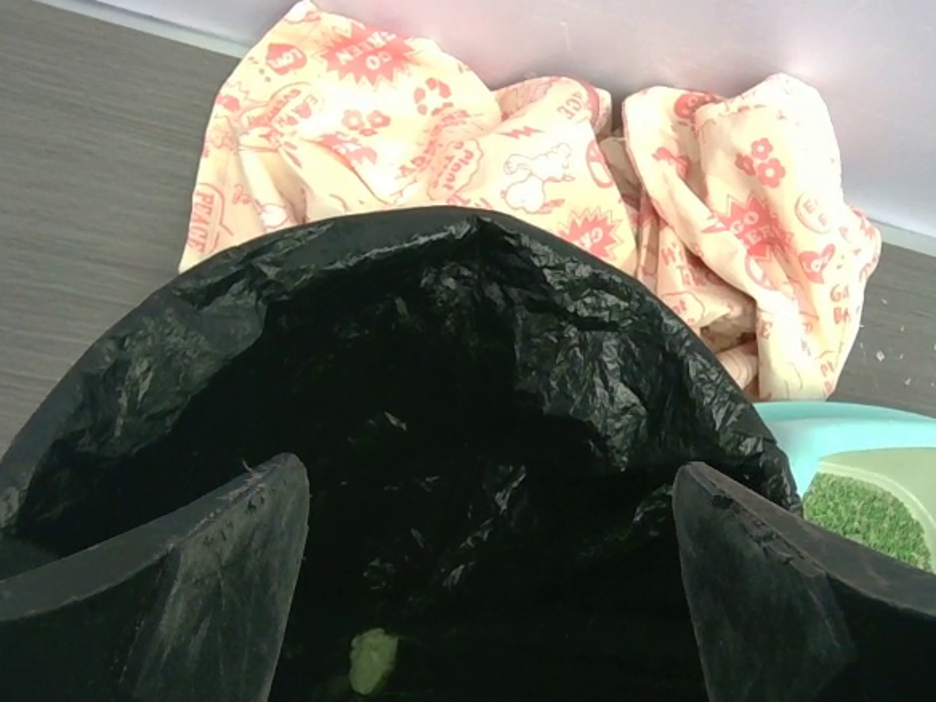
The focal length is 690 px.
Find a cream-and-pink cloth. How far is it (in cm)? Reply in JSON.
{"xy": [361, 127], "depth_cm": 46.8}
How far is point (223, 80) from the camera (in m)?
0.46
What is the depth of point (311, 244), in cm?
18.5
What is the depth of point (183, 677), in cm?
9.0
